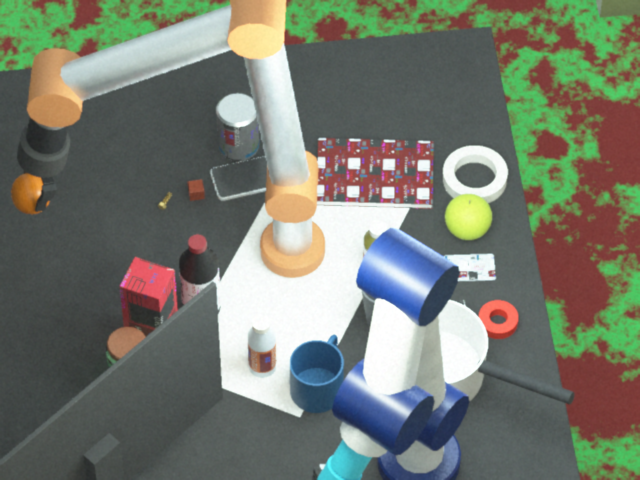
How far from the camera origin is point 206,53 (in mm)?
4312

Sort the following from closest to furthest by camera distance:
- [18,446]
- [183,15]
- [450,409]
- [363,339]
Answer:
[18,446], [450,409], [363,339], [183,15]

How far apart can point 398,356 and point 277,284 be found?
0.764 m

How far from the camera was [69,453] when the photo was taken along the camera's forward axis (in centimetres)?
421.5

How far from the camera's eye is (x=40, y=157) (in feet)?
14.880

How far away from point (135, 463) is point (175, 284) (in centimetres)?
45.5

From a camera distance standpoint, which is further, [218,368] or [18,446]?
[218,368]

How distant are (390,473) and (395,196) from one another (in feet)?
1.893

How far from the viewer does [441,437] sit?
173.03 inches

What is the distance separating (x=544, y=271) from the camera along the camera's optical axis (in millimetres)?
5807

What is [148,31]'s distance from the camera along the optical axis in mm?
6184

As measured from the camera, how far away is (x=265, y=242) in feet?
15.681

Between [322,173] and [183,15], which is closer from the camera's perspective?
[322,173]

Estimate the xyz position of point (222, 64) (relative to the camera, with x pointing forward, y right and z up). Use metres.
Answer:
(5.052, -0.179, 0.321)

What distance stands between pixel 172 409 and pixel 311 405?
0.980 ft

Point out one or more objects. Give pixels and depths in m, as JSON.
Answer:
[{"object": "block", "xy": [196, 190], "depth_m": 4.855}, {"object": "box", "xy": [147, 295], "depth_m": 4.527}]

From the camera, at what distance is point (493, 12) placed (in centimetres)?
621.5

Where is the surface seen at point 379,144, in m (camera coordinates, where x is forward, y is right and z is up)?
(4.929, 0.106, 0.171)
